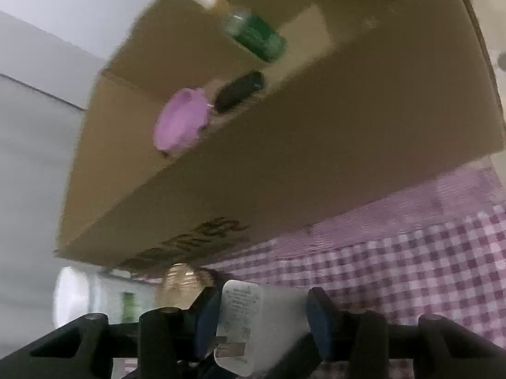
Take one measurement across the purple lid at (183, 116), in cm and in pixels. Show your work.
Physical size ≈ 7.5 cm
Opposite edges: (160, 150), (203, 90)
Size in pixels = √((203 − 160)² + (150 − 90)²) = 74 px
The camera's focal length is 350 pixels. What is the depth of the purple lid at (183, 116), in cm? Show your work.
Depth = focal length × physical size / size in pixels = 350 × 7.5 / 74 = 35.5 cm
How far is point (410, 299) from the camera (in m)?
0.16
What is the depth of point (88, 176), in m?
0.28
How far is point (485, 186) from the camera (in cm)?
14.5
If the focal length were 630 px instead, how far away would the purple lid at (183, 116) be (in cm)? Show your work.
Depth = focal length × physical size / size in pixels = 630 × 7.5 / 74 = 63.9 cm
